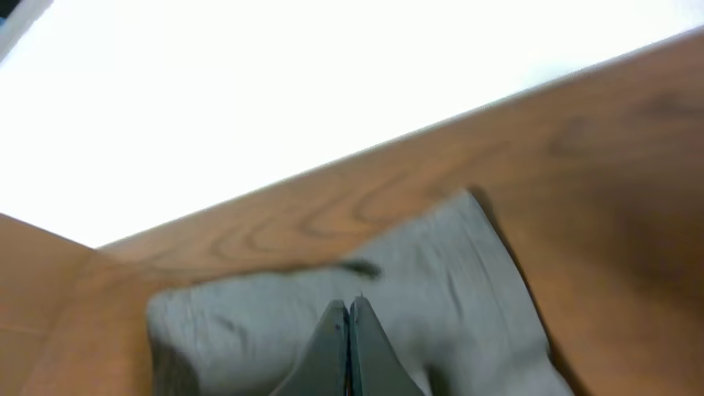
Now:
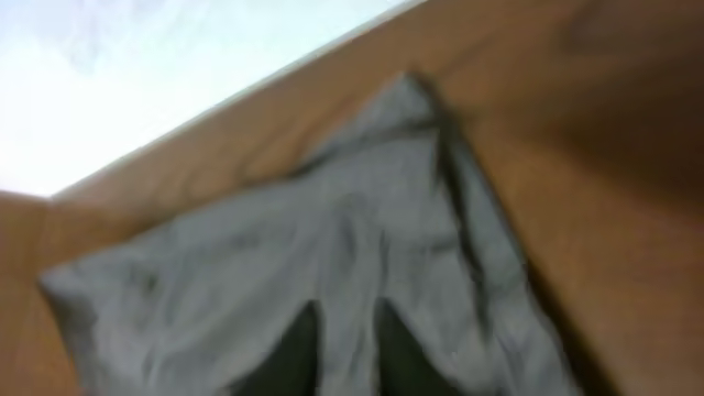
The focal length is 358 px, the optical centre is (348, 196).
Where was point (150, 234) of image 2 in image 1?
[208, 278]
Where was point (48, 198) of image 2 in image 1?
[97, 249]
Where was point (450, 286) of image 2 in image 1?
[480, 307]
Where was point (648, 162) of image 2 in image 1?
[609, 224]
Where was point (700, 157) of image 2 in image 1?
[638, 221]
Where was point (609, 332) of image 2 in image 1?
[594, 332]
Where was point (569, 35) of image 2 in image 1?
[556, 150]
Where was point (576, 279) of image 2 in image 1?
[570, 298]
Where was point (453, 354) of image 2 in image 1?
[483, 357]
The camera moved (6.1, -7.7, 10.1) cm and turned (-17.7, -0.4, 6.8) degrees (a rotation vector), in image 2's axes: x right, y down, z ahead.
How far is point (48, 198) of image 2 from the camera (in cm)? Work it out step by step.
Match in image 1: (97, 249)
Lens distortion: small
Without the rotation = (97, 249) rotated by (17.7, 0.4, -6.8) degrees = (105, 167)
Parallax in x = 105 - 48 = 57 px
Pixels from centre = 105 - 348 = -243 px
Depth = (focal length · move right - pixels from centre · move ahead) / parallax = (358 · 6.1 - (-243) · 10.1) / 57 = (2183.8 - (-2454.3)) / 57 = 4638.1 / 57 = 81.4 cm
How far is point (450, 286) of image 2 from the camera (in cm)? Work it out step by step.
Match in image 1: (480, 307)
Lens distortion: small
Without the rotation = (480, 307) rotated by (17.7, 0.4, -6.8) degrees = (483, 178)
Parallax in y = 178 - 286 = -108 px
Pixels from centre = 178 - 196 = -18 px
Depth = (focal length · move down - pixels from centre · move ahead) / parallax = (358 · (-7.7) - (-18) · 10.1) / (-108) = (-2756.6 - (-181.8)) / (-108) = -2574.8 / (-108) = 23.8 cm
